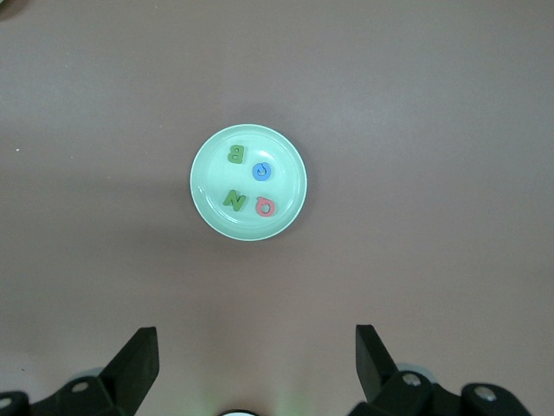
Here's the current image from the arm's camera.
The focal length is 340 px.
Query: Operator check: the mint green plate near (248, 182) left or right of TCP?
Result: Left.
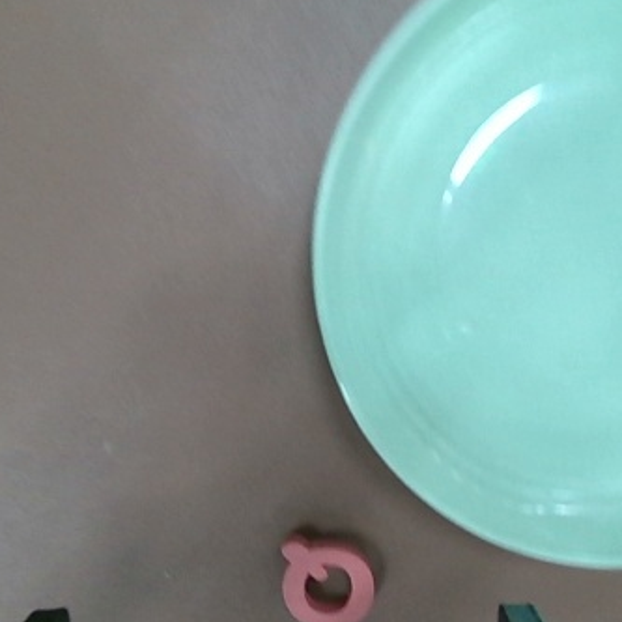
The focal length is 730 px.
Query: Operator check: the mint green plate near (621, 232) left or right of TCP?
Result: Right.
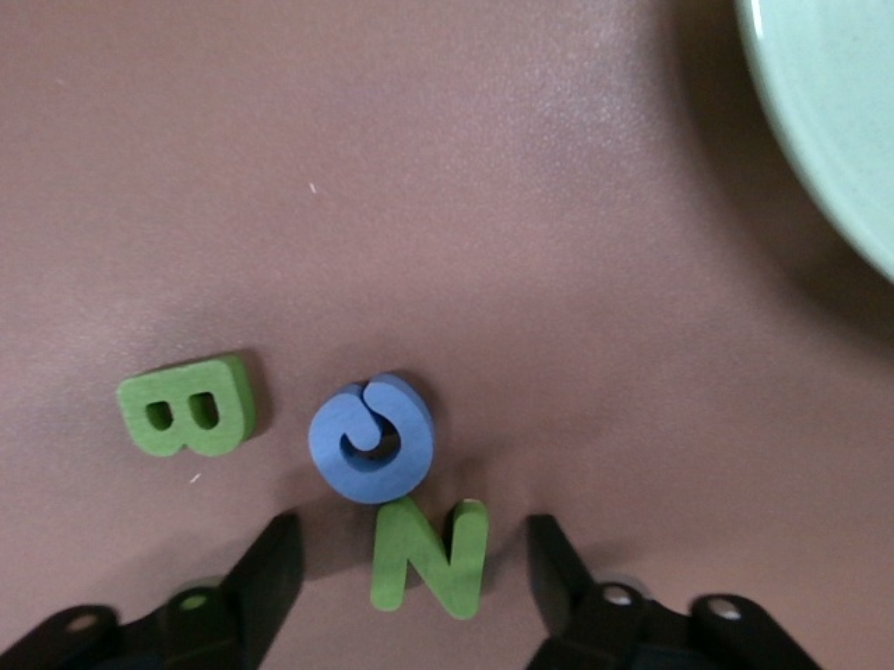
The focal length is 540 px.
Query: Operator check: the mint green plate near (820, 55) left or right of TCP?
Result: Right.
